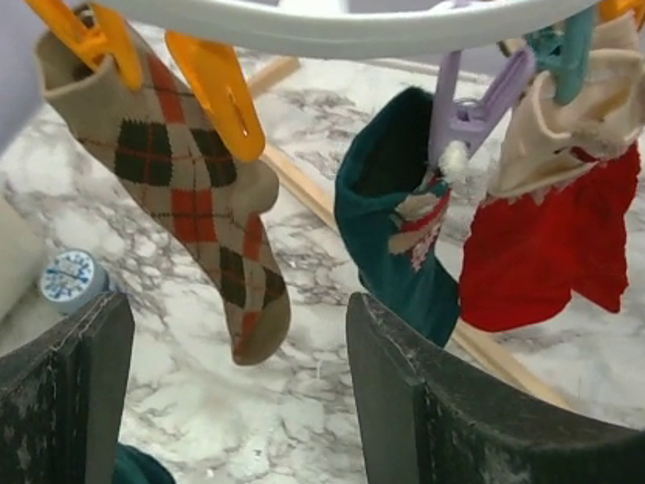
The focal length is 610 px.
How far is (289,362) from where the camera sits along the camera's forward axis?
0.586 m

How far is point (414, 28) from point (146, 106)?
12.8cm

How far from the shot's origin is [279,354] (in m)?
0.591

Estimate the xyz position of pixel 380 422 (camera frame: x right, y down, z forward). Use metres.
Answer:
(0.010, 0.031, 0.107)

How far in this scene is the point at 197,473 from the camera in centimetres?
53.9

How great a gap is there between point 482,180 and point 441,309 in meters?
0.297

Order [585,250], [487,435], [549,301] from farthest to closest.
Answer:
[549,301] > [585,250] > [487,435]

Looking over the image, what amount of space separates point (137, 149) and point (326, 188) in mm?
433

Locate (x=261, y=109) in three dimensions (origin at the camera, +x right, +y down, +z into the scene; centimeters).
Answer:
(-7.9, -17.0, 77.5)

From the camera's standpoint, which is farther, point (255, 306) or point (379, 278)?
point (255, 306)

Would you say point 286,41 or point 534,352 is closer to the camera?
point 286,41

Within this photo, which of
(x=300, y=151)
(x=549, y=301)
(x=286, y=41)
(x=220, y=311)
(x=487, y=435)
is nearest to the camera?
(x=487, y=435)

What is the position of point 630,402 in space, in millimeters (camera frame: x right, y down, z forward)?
(254, 133, 533)

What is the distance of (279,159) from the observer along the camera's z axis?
696 millimetres

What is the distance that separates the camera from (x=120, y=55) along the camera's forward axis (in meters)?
0.231

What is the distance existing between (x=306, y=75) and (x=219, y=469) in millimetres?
499

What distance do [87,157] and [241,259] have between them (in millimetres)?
479

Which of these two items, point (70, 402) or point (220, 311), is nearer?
point (70, 402)

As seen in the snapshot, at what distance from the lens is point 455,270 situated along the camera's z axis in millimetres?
617

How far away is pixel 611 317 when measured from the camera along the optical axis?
57.4 cm

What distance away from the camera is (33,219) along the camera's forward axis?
72.4 centimetres

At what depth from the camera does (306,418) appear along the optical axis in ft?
1.821
